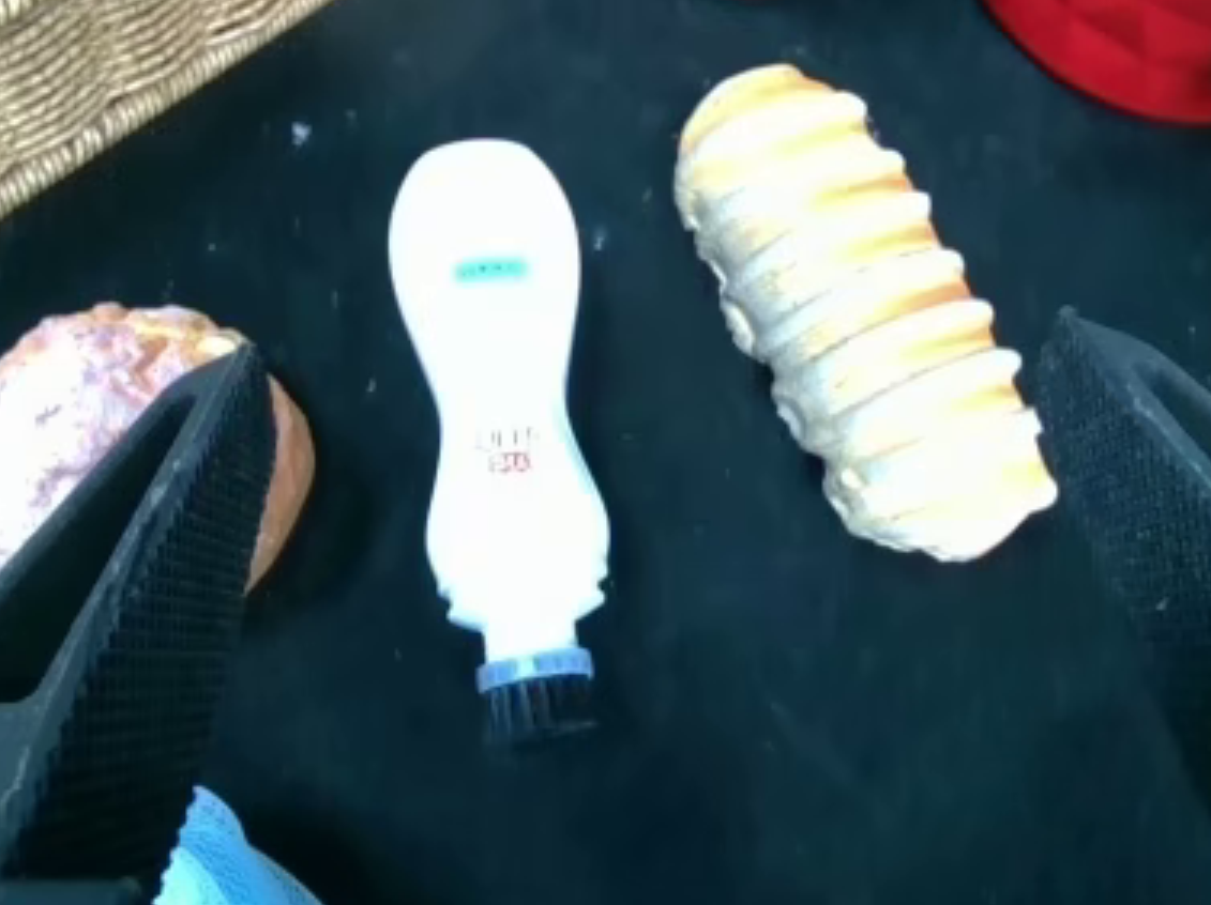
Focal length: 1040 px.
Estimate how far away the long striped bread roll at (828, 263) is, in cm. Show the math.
Physical size ≈ 14.5 cm
Edge pixels: (724, 81), (990, 547)
Size in pixels = √((990 − 724)² + (547 − 81)²) = 537 px
Distance = focal length × physical size / size in pixels = 1040 × 14.5 / 537 = 28.1 cm
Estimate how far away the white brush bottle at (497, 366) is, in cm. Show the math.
Physical size ≈ 14.8 cm
Edge pixels: (469, 141), (544, 736)
Size in pixels = √((544 − 469)² + (736 − 141)²) = 600 px
Distance = focal length × physical size / size in pixels = 1040 × 14.8 / 600 = 25.7 cm
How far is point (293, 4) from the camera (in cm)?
30.7
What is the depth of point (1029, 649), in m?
0.27
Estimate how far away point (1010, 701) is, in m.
0.27
